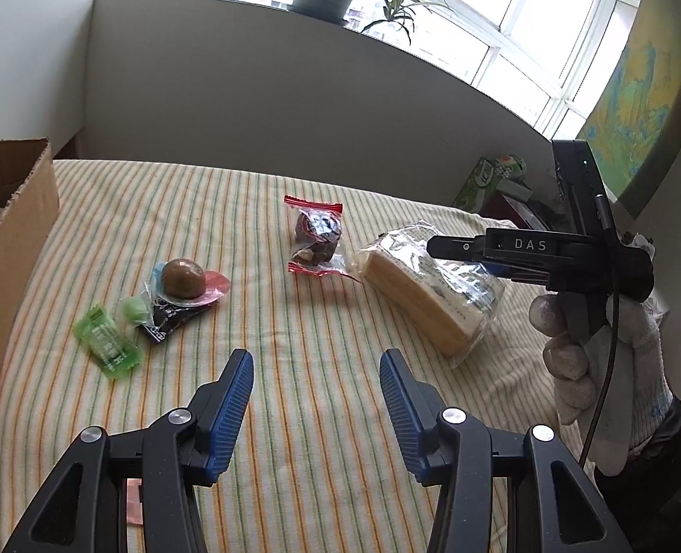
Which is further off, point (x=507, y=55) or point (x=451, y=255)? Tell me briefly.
Out of point (x=507, y=55) and point (x=451, y=255), the one further from the camera is point (x=507, y=55).
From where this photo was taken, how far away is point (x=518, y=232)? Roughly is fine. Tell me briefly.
In this image, the depth of point (x=518, y=232) is roughly 7 inches.
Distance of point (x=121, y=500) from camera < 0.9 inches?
No
